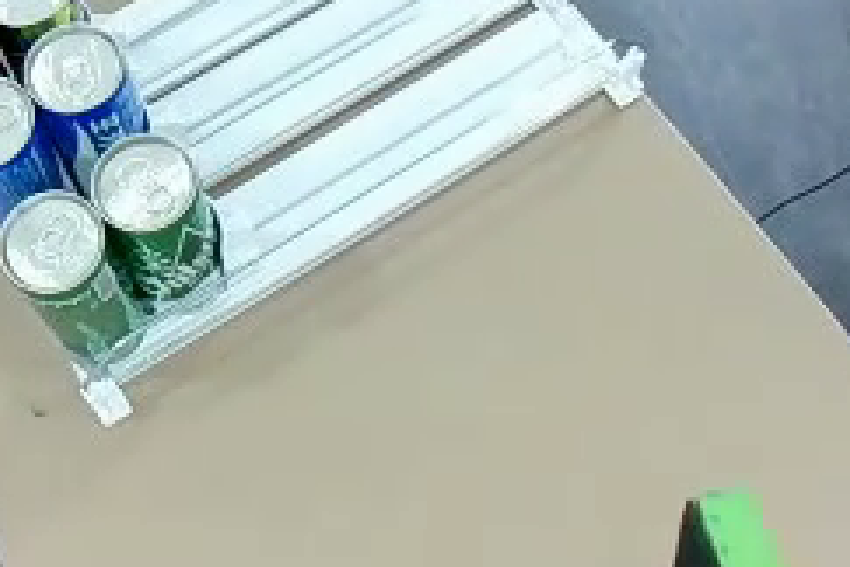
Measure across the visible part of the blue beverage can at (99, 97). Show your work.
True size ≈ 5.1 cm
Opposite edges: (41, 121), (135, 84)
Size in pixels = √((135 − 41)² + (121 − 84)²) = 101 px
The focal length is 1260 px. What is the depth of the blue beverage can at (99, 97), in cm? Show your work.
Distance = focal length × true size ÷ size in pixels = 1260 × 5.1 ÷ 101 = 63.6 cm
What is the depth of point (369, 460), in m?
0.679
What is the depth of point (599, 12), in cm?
182.9
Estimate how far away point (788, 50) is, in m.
1.792
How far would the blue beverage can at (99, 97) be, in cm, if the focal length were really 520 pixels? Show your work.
Distance = focal length × true size ÷ size in pixels = 520 × 5.1 ÷ 101 = 26.3 cm
